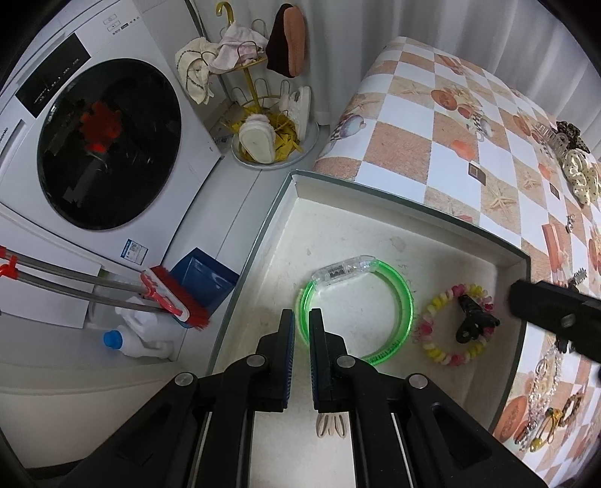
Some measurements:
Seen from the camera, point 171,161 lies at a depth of 63.9 centimetres.
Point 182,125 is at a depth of 61.7 centimetres.
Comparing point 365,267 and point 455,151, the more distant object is point 455,151.
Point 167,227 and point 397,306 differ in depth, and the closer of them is point 397,306.
